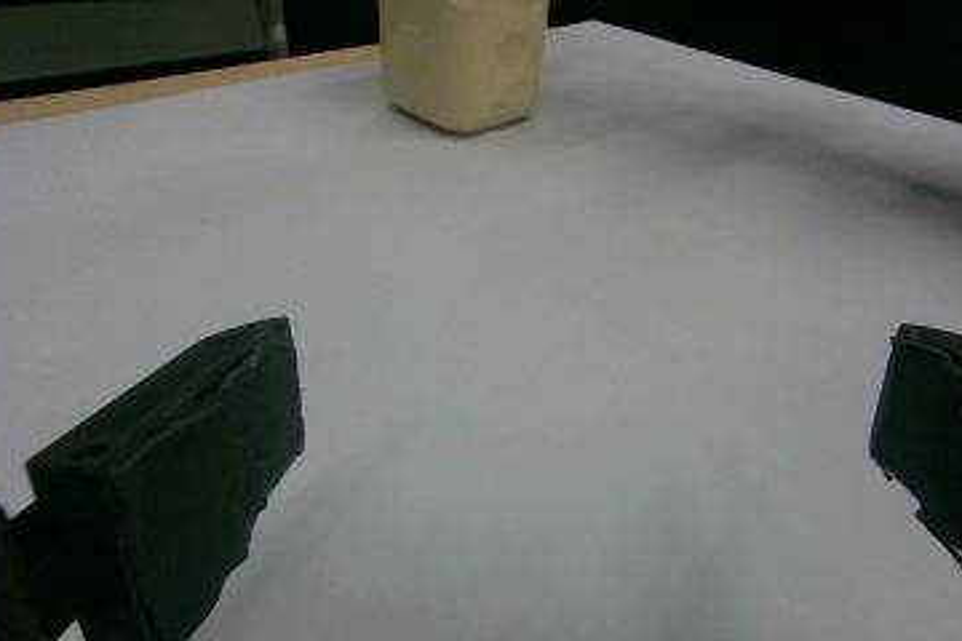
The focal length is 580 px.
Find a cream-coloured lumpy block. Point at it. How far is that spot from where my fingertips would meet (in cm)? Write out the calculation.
Where the fingertips would meet: pixel (581, 359), depth ≈ 11.4 cm
Cream-coloured lumpy block: pixel (463, 46), depth ≈ 32.6 cm
Ahead = object depth − fingertip depth = 32.6 − 11.4 = 21.2 cm
Right of the fingertips ≈ -4.8 cm
Down from the fingertips ≈ -16.2 cm
Total distance = √(ahead² + right² + down²) = √(21.2² + (-4.8)² + (-16.2)²) = 27.1 cm
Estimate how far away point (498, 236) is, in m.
0.28
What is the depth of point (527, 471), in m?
0.17
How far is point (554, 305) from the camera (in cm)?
24.0
